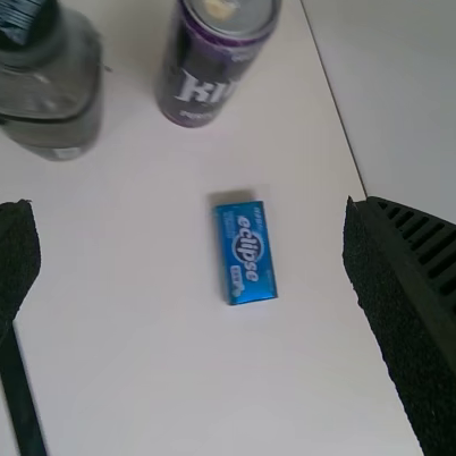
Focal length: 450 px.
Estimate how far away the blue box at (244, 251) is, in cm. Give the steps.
True span ~ 7.5 cm
Opposite edges: (237, 203), (253, 301)
Span in pixels = sqrt((253 - 237)**2 + (301 - 203)**2) = 99 px
Distance from the camera = focal length * true span / span in pixels = 450 * 7.5 / 99 = 34.1 cm
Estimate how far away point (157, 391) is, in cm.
33.3
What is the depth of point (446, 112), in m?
0.429
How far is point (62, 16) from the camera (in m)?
0.201
